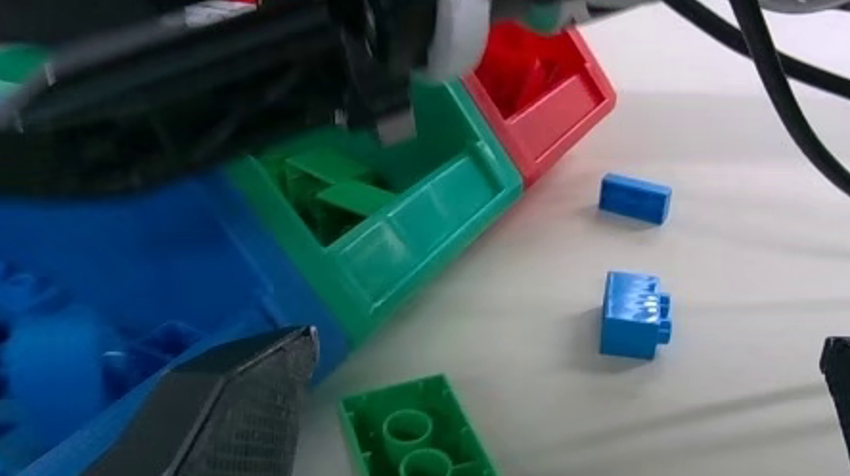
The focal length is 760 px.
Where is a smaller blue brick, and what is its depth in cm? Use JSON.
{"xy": [644, 201], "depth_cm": 32.9}
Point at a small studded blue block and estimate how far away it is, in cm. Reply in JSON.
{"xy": [636, 322], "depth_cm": 24.7}
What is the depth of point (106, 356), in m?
0.209
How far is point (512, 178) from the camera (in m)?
0.287
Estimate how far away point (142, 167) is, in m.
0.140
